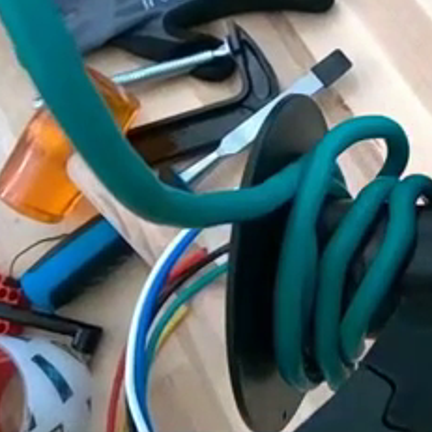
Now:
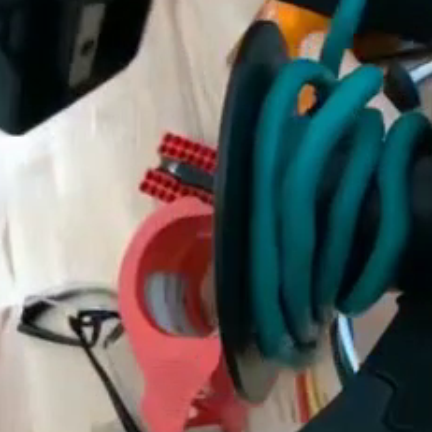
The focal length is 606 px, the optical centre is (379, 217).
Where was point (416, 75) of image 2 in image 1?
[186, 175]
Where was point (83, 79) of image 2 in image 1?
moved
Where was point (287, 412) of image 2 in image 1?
out of view
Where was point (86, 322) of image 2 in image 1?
out of view
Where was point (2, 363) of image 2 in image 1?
out of view
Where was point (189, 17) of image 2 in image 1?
out of view
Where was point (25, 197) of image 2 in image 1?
out of view
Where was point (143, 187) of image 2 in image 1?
out of view
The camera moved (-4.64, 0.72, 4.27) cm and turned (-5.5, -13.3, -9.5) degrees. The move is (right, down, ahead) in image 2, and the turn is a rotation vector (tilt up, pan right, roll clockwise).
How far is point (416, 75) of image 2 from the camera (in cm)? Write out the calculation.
Same point in image 1: (186, 175)
Lens distortion: small
With the camera's turn undone = (186, 175) rotated by (5.5, 13.3, 9.5) degrees = (345, 100)
Shift in x = 345 - 416 = -71 px
Pixels from centre = 345 - 379 = -34 px
Depth = (focal length × move right - pixels from centre × move ahead) / shift = (606 × (-4.64) - (-34) × 4.27) / (-71) = (-2811.84 - (-145.18)) / (-71) = -2666.66 / (-71) = 37.6 cm
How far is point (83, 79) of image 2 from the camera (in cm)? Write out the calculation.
Same point in image 1: it moved, so can't triangulate
Depth ≈ 17.7 cm
